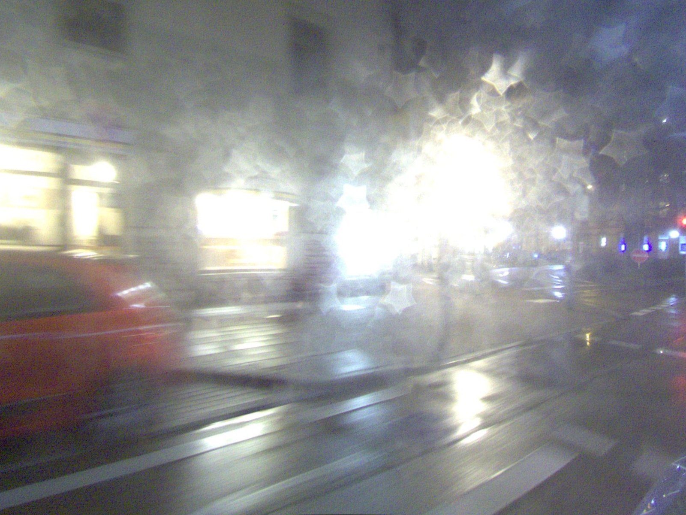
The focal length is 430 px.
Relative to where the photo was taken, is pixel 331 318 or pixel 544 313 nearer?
pixel 331 318

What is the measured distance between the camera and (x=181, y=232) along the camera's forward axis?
958 cm

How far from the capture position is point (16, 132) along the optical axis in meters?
7.90

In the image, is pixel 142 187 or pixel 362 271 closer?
pixel 142 187

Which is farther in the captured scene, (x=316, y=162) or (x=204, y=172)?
(x=316, y=162)

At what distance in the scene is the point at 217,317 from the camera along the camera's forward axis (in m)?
7.96

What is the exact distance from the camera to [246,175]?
9424mm

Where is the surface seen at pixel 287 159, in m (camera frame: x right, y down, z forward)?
(-1.45, -2.45, 11.03)

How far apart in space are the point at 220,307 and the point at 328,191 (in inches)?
178

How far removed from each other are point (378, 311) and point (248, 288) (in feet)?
11.1

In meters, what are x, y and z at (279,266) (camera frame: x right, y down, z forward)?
(-1.70, 0.23, 11.42)

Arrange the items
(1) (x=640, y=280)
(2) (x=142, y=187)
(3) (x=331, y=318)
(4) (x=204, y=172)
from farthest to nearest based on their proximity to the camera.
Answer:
(1) (x=640, y=280) > (4) (x=204, y=172) > (2) (x=142, y=187) > (3) (x=331, y=318)

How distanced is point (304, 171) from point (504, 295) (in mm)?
6895

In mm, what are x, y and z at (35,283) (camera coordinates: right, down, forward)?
(-2335, 189, 3238)

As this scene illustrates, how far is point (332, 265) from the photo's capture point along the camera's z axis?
1184 cm

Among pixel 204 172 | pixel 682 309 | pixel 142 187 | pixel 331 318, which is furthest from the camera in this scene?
pixel 682 309

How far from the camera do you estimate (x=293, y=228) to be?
36.7ft

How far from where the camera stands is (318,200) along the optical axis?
11.6m

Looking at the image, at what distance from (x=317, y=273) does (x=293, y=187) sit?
2.51 m

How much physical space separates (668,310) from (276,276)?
9632 mm

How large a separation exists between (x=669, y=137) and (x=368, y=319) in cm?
2462

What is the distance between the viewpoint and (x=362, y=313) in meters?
8.76

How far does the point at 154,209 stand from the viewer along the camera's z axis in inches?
366
